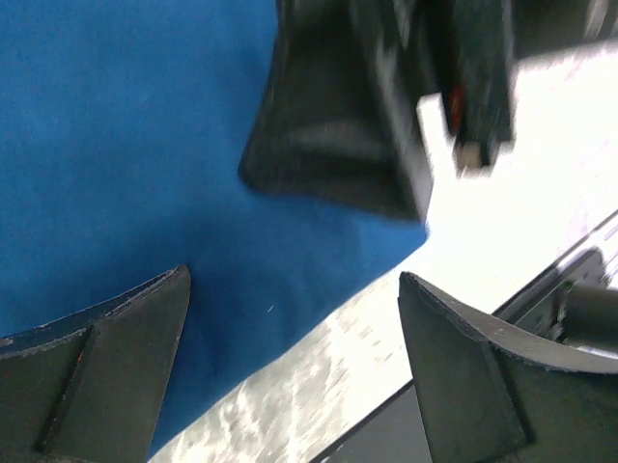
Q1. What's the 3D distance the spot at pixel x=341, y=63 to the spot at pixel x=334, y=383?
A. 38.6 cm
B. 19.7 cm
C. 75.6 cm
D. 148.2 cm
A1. B.

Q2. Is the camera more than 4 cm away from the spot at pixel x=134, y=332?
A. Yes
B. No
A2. A.

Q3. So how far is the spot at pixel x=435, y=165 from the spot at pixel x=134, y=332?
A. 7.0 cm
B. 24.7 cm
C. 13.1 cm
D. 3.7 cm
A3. B.

